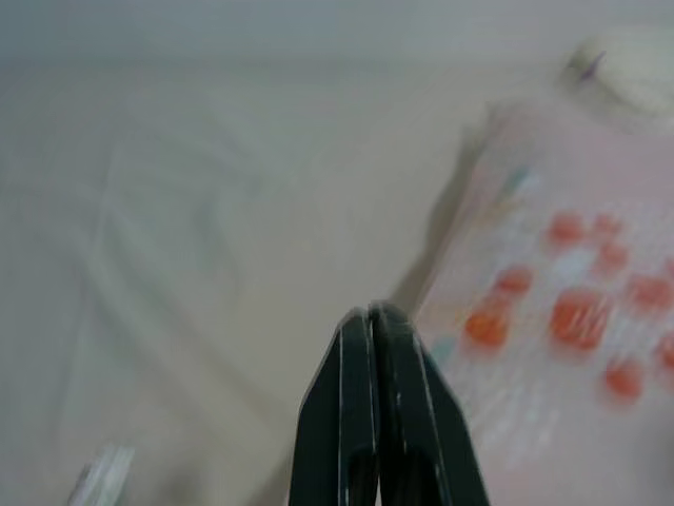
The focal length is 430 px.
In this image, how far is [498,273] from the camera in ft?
1.055

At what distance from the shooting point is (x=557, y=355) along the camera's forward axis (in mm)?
264

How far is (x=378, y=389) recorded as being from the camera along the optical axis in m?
0.079

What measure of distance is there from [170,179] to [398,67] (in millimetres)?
521

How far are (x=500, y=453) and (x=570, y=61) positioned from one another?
926 mm

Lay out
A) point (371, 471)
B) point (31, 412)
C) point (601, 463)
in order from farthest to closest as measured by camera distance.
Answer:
point (31, 412) → point (601, 463) → point (371, 471)

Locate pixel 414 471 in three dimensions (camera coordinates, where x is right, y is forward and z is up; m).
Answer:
(0.011, 0.065, -0.033)

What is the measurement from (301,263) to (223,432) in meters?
0.191

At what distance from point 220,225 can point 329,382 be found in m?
0.455

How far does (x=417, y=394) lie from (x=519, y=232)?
0.310 metres

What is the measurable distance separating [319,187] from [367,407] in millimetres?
509

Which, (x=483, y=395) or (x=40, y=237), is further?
(x=40, y=237)

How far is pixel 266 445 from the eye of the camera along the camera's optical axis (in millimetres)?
350

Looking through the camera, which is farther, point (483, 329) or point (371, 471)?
point (483, 329)

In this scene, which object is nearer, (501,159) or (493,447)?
(493,447)

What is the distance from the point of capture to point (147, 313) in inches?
16.74

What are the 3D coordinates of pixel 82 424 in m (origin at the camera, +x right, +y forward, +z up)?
(-0.214, 0.355, -0.138)

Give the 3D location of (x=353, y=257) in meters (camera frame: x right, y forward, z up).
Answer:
(0.014, 0.486, -0.001)

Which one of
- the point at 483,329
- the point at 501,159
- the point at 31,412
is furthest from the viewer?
the point at 501,159

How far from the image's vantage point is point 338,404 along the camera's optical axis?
74mm

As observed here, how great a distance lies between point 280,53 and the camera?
2.649ft

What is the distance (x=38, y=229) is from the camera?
494 millimetres

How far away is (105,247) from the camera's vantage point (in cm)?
47.9
